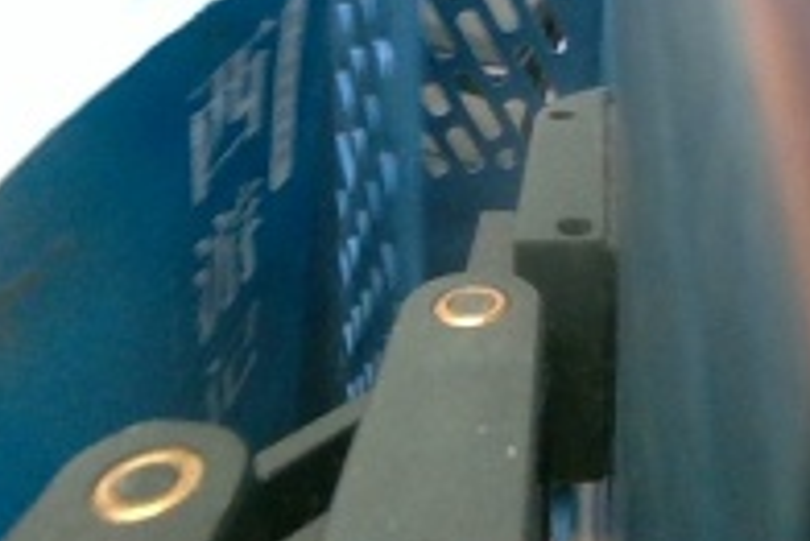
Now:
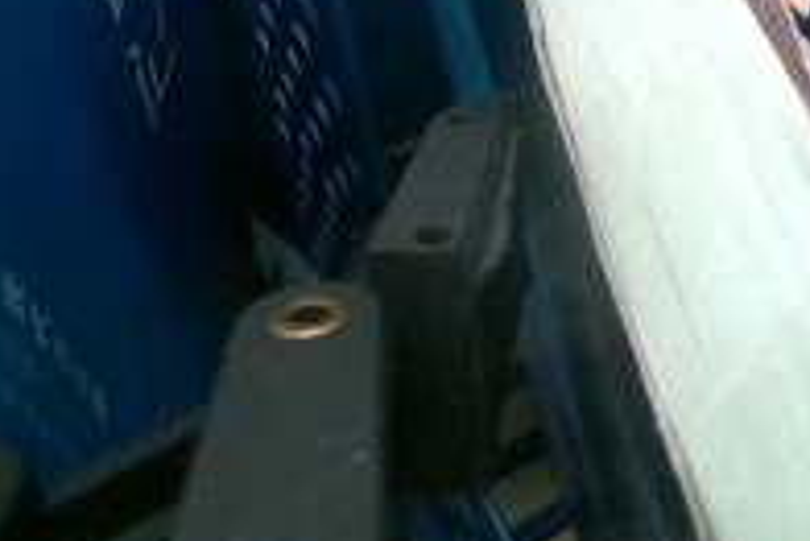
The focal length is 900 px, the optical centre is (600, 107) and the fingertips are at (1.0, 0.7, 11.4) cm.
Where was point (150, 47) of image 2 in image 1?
[232, 356]
